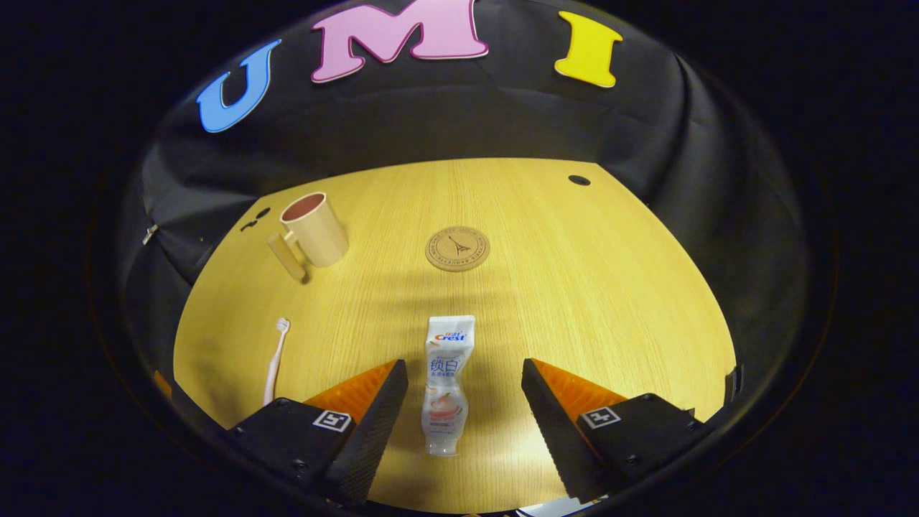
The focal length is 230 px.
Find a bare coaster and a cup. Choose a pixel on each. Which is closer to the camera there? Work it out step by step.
Bare coaster: at (457, 248), depth ≈ 34.9 cm
Cup: at (314, 230), depth ≈ 27.2 cm
Depths: 27.2 < 34.9
Closer to the camera: cup
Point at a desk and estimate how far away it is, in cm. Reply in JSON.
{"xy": [574, 287], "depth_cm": 28.4}
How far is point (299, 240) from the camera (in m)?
0.274
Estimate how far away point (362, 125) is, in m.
0.412
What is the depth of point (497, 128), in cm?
47.1
